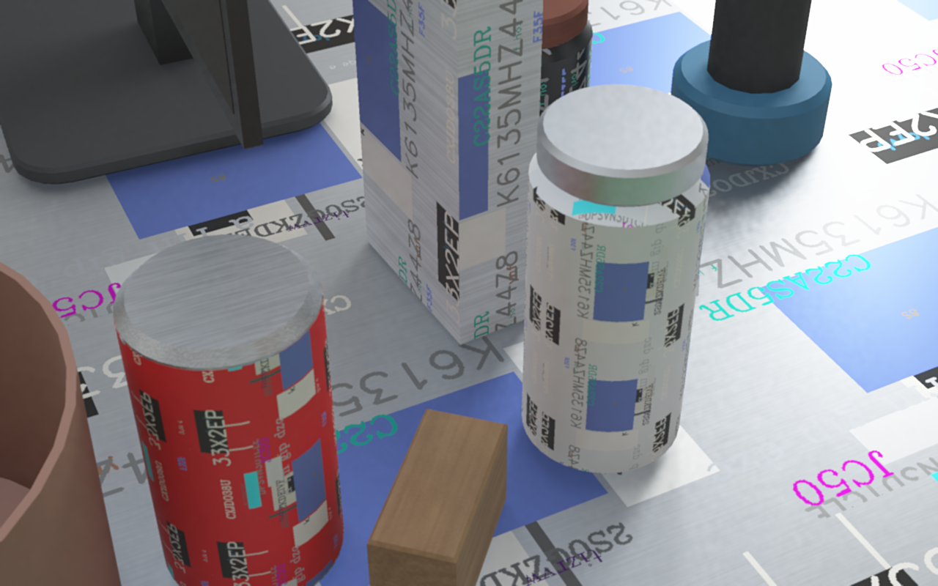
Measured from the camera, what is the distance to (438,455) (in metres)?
0.496

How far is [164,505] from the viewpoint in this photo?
1.545 feet

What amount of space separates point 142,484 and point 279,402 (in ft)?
0.431

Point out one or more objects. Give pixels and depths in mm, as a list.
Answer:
- jar [612,274]: 478 mm
- can [234,410]: 431 mm

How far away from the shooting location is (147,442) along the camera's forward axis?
1.493 feet

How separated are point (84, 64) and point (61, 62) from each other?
0.044 ft

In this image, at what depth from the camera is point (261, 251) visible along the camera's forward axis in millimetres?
457

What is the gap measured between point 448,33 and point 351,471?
17.3 cm

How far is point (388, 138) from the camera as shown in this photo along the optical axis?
600 millimetres

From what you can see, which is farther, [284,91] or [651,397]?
[284,91]

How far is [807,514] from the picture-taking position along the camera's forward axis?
1.738 ft

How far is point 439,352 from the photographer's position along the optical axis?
0.602 meters

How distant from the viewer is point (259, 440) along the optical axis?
44.2 cm

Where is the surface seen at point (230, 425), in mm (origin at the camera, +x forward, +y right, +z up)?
(435, -74, -41)

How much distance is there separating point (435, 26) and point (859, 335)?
0.770 ft

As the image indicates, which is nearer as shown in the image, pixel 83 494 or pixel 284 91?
pixel 83 494

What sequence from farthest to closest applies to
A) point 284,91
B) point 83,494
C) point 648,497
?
point 284,91
point 648,497
point 83,494

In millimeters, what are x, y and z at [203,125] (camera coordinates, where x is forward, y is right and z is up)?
(727, -138, 87)
